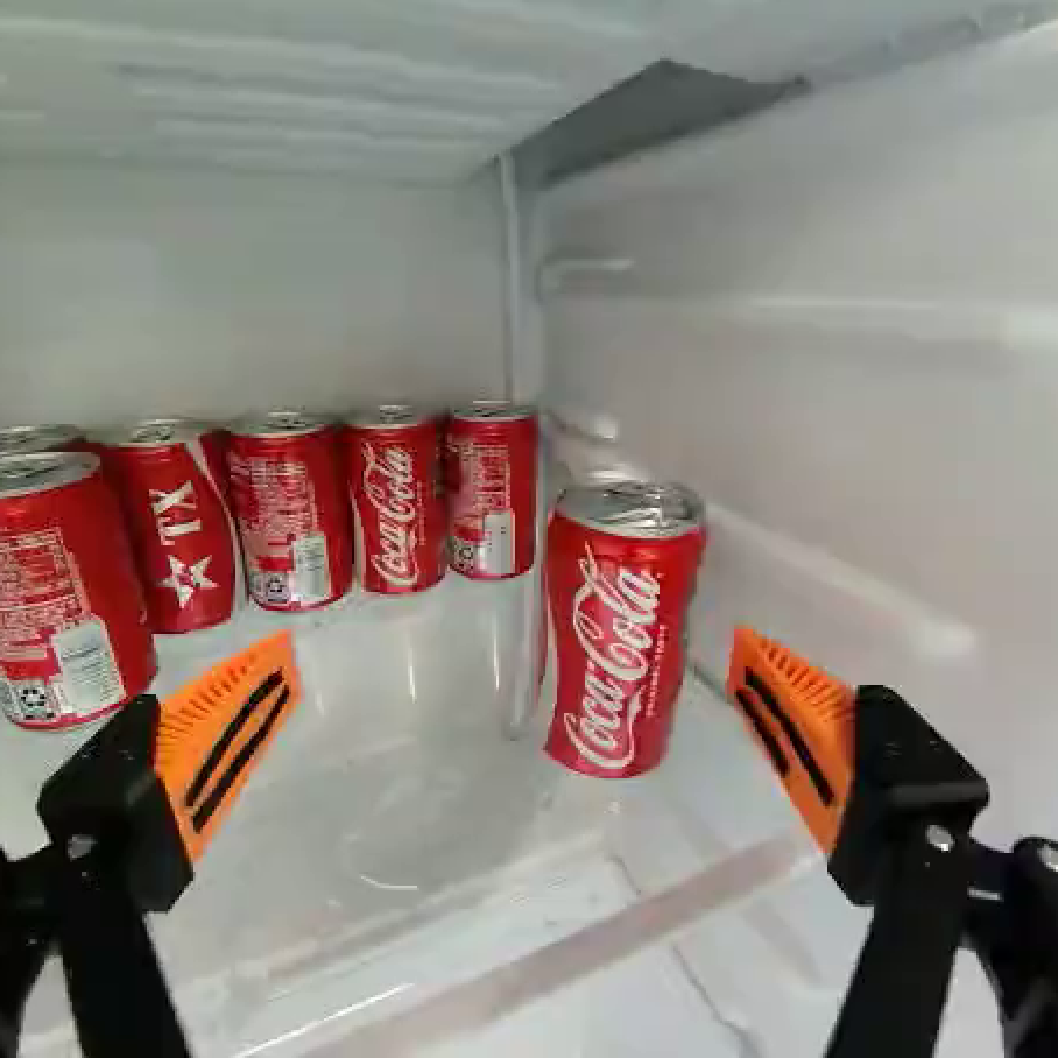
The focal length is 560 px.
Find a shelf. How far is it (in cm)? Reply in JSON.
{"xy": [425, 756], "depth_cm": 40.3}
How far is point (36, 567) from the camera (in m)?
0.202
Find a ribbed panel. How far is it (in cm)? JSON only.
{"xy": [215, 45], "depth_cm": 13.7}
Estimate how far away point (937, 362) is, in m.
0.150
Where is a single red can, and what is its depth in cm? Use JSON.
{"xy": [625, 625], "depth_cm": 17.6}
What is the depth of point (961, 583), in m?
0.154
